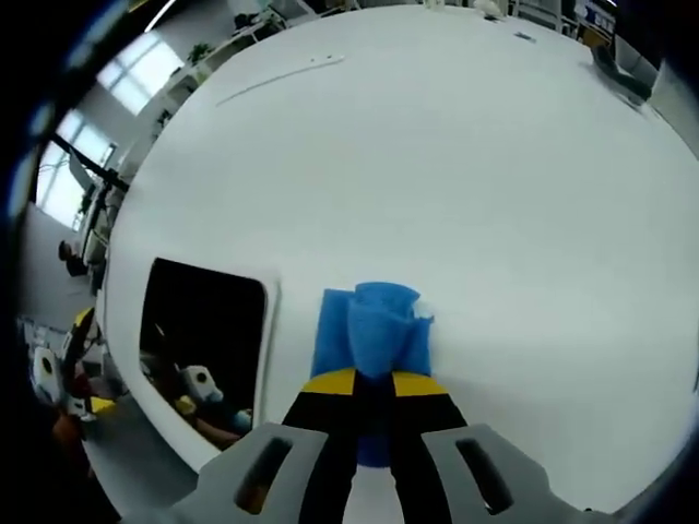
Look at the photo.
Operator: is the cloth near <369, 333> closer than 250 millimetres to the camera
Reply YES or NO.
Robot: YES
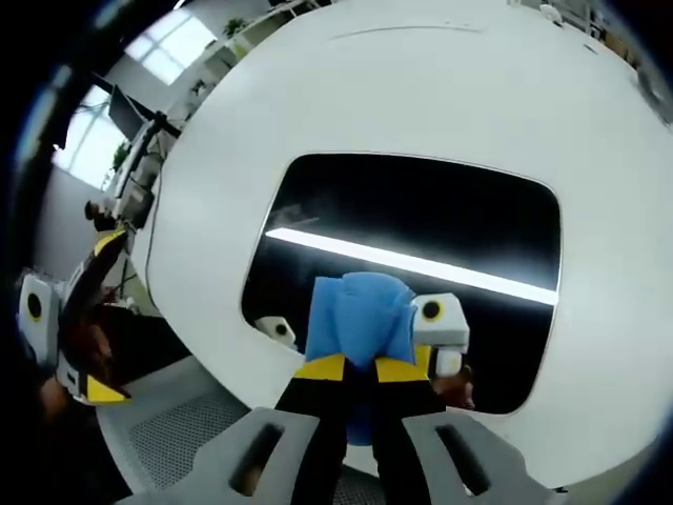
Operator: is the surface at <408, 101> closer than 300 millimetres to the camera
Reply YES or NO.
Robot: YES
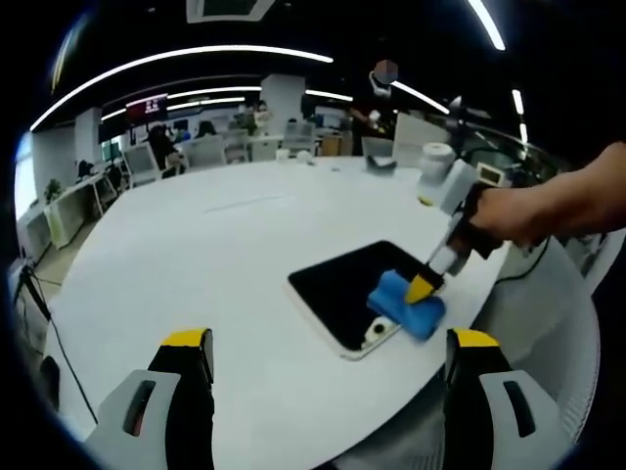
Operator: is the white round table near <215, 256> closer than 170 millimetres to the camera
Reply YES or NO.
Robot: NO
